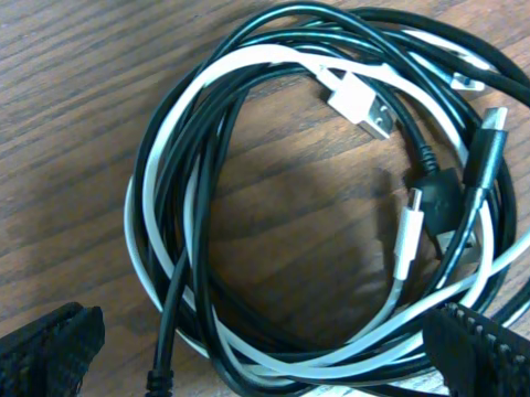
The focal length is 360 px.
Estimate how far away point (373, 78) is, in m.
0.125
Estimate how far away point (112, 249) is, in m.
0.126
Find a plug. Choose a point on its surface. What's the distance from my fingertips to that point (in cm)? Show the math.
Where the fingertips would meet: at (263, 325), depth ~ 9.5 cm
Plug: at (356, 100), depth ~ 12.6 cm
Forward = object depth - fingertip depth = 12.6 - 9.5 = 3.1 cm
Right of the fingertips ~ 3.2 cm
Down from the fingertips ~ -6.8 cm
Distance = sqrt(forward**2 + right**2 + down**2) = sqrt(3.1**2 + 3.2**2 + (-6.8)**2) = 8.1 cm
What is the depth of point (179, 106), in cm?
11.0
